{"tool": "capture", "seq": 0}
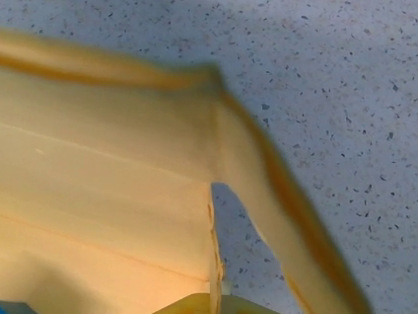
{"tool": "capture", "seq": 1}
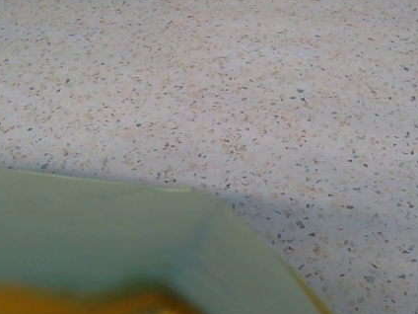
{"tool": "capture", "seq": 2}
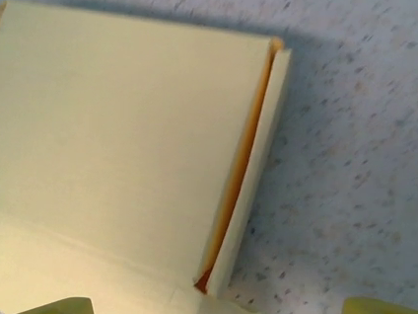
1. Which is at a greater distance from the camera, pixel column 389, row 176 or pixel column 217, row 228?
pixel column 389, row 176
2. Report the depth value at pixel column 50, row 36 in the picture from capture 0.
~248 mm
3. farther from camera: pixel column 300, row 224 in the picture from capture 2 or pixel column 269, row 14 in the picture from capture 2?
pixel column 269, row 14 in the picture from capture 2
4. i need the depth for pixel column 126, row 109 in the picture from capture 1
~264 mm
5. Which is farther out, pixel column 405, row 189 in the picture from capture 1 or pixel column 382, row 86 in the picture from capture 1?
pixel column 382, row 86 in the picture from capture 1
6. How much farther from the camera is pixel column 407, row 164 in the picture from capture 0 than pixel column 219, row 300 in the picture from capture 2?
66 mm
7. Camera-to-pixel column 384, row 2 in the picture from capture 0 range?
~252 mm
